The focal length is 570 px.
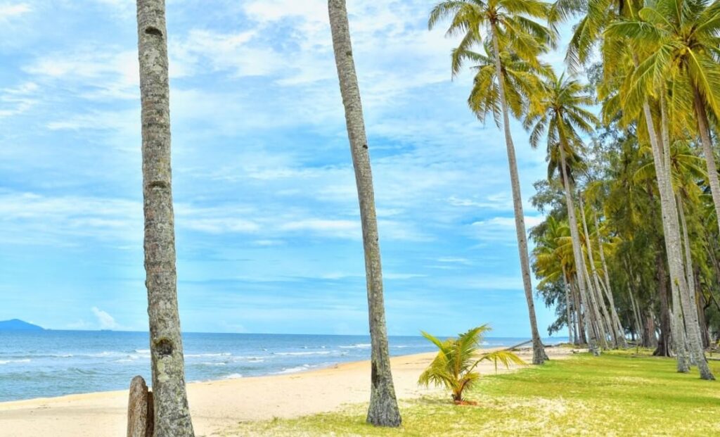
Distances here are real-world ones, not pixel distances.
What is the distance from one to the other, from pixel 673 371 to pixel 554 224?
959 inches

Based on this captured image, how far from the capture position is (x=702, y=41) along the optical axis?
14.7 meters

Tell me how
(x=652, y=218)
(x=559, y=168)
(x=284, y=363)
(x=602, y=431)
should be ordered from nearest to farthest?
(x=602, y=431)
(x=652, y=218)
(x=559, y=168)
(x=284, y=363)

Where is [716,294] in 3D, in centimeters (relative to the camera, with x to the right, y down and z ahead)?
(2827, 603, 4538)

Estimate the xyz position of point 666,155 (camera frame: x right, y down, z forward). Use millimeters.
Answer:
(9162, -1868, 17062)

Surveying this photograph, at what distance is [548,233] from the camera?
45.0 meters

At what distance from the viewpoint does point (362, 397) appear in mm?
12242

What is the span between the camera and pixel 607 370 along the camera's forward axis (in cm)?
1950

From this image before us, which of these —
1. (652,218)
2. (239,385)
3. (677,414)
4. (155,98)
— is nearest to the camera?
(155,98)

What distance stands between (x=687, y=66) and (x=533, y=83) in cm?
896

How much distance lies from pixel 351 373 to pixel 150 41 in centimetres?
1817

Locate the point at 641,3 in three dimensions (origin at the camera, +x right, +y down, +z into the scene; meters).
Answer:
(8.99, -6.87, 18.25)

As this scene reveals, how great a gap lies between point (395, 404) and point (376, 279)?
6.09 feet

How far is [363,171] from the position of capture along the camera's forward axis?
896 centimetres

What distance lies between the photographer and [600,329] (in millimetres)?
35656

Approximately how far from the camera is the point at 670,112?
53.6 feet

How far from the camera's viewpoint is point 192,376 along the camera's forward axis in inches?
1172

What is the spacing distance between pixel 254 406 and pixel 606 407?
261 inches

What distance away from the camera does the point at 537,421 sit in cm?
895

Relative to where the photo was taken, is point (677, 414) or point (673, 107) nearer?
point (677, 414)

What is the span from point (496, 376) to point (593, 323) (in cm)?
2590

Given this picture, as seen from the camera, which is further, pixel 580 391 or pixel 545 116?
pixel 545 116

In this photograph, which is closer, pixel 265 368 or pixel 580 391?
pixel 580 391
